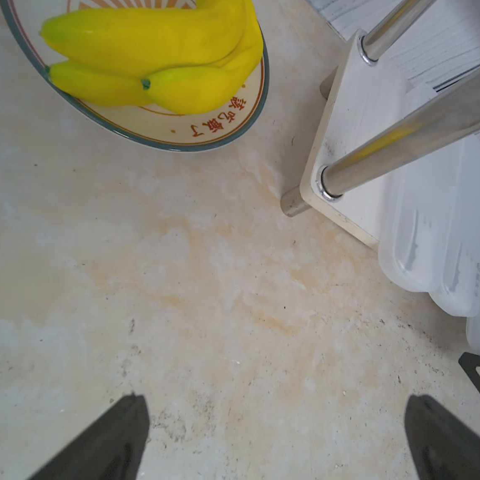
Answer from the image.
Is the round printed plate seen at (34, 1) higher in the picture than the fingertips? yes
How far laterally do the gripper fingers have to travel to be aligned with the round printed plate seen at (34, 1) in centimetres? left by 15.8 centimetres
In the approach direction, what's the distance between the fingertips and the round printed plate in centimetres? 17.7 centimetres
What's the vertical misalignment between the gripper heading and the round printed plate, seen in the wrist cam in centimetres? up by 14.0 centimetres
